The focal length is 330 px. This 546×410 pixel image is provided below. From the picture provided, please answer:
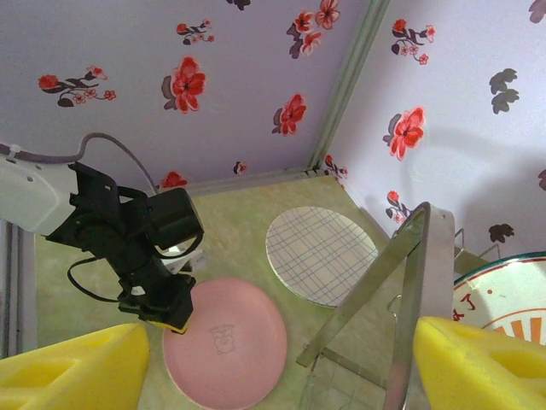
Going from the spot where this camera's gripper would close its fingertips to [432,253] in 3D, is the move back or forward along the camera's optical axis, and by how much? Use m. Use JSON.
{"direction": "forward", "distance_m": 0.120}

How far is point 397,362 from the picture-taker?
189 mm

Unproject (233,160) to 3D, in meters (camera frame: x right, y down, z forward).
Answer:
(-0.108, -0.116, 0.853)

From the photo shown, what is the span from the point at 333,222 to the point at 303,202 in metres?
0.094

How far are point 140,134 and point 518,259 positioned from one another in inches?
26.38

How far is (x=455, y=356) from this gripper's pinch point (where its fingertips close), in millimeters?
43

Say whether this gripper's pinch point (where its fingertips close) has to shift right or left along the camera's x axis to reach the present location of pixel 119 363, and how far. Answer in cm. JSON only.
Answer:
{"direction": "left", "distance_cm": 3.9}

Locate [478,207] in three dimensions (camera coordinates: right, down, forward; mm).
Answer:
(363, 4, 590)

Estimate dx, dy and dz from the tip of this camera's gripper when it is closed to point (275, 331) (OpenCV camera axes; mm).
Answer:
(-2, 178, 471)

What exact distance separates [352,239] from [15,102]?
0.689 metres

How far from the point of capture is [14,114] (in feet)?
1.846

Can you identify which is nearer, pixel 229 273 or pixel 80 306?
pixel 80 306

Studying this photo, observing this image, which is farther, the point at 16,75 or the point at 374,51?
the point at 374,51

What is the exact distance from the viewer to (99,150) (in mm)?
677

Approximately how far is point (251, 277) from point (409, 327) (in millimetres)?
482

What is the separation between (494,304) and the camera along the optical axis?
0.805 feet

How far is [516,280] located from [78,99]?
2.229 ft

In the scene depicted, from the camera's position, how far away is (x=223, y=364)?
517 millimetres

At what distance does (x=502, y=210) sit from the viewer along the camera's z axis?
55.3 cm

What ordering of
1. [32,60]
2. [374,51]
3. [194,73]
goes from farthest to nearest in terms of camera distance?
[374,51] > [194,73] > [32,60]

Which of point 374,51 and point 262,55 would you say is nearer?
point 262,55

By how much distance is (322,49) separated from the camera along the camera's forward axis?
72.6cm

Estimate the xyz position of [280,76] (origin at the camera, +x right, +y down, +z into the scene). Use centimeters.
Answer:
(1.1, -28.5, 73.2)

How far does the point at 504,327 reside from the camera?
0.229 m

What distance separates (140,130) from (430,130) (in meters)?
0.583

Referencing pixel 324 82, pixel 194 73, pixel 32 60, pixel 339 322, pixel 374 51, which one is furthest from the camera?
pixel 324 82

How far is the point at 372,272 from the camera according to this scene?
348mm
